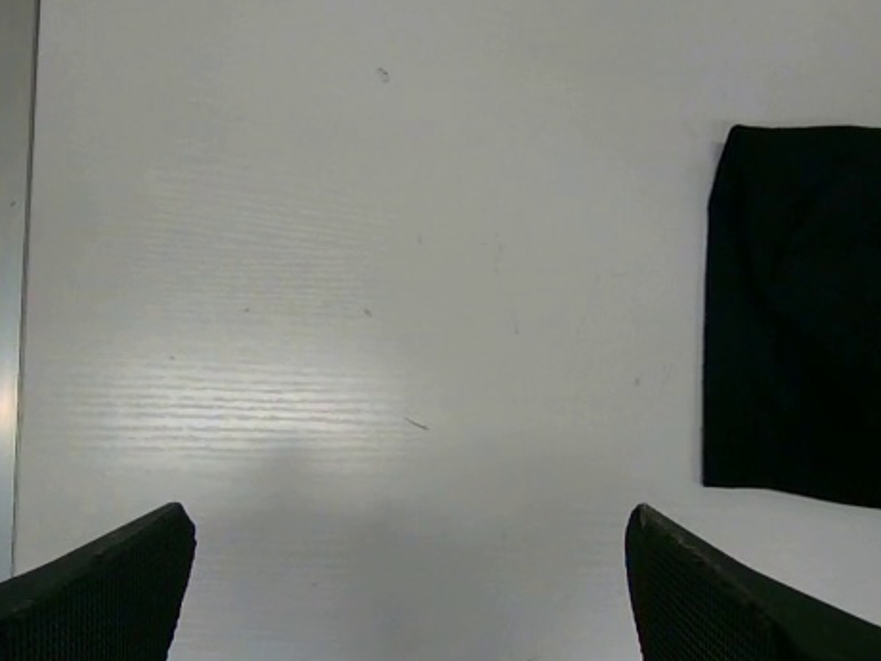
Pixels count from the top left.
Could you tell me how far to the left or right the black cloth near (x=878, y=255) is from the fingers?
right by 24.6 centimetres
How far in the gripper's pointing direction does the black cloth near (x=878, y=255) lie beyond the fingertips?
25.2 centimetres
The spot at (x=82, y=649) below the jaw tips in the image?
yes
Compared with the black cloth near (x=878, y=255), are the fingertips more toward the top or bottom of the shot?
bottom
